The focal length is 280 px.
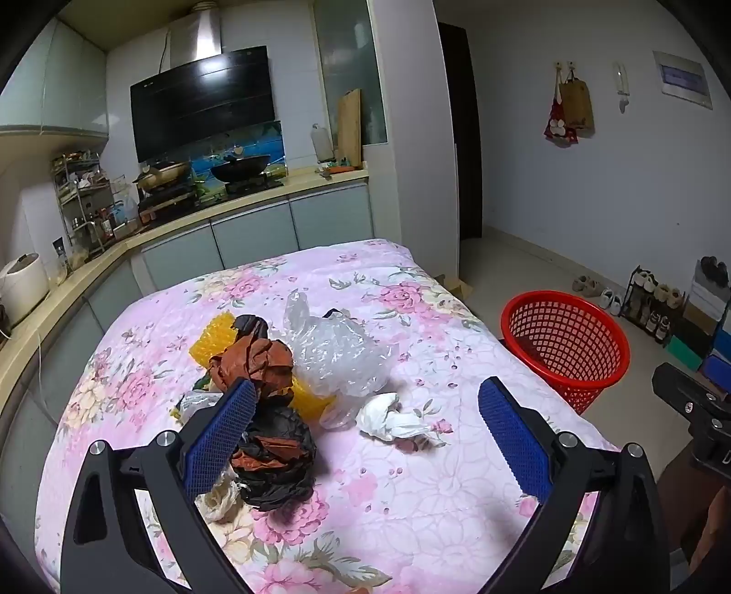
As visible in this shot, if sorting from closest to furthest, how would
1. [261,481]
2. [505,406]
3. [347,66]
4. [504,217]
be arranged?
[505,406], [261,481], [347,66], [504,217]

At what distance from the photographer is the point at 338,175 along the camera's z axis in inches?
46.15

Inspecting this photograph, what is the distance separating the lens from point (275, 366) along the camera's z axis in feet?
0.567

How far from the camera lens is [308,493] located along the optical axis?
0.175 meters

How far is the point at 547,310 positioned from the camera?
0.394 metres

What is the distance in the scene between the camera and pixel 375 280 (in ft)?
1.468

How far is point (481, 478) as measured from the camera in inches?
6.60

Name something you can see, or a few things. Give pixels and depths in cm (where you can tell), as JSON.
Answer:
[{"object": "clear plastic bag", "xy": [338, 357]}, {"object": "white tissue wad", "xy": [393, 418], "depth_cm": 20.6}, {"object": "floral-covered bench", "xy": [411, 494], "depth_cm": 16.7}, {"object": "black-and-brown crumpled wrapper", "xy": [274, 462], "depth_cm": 17.2}]

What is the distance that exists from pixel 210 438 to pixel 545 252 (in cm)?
236.8

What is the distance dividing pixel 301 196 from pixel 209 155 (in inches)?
30.19

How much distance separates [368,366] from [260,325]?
3.64 inches

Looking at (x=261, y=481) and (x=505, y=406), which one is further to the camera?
(x=261, y=481)

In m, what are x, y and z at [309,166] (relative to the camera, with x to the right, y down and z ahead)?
(-0.343, -0.855, 1.588)

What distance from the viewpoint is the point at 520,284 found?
1635 mm

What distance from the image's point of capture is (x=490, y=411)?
0.096m

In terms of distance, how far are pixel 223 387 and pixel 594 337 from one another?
0.491 meters

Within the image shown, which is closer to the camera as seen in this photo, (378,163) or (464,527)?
(464,527)

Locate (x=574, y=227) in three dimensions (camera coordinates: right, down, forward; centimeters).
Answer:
(150.2, -54.8, 155.5)
